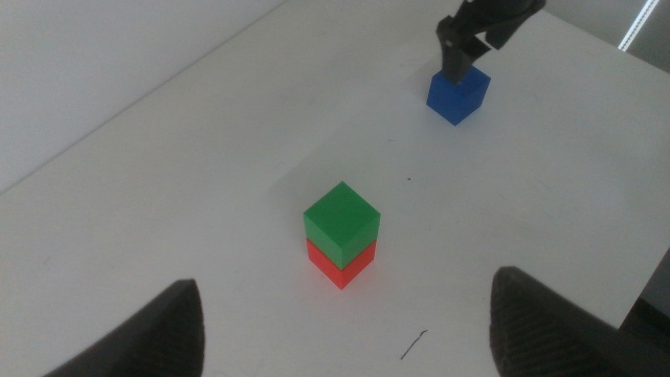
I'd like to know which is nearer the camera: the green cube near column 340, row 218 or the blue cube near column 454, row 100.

the green cube

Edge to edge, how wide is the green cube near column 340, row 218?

6.2 centimeters

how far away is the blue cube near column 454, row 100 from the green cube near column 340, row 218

25.8 centimeters

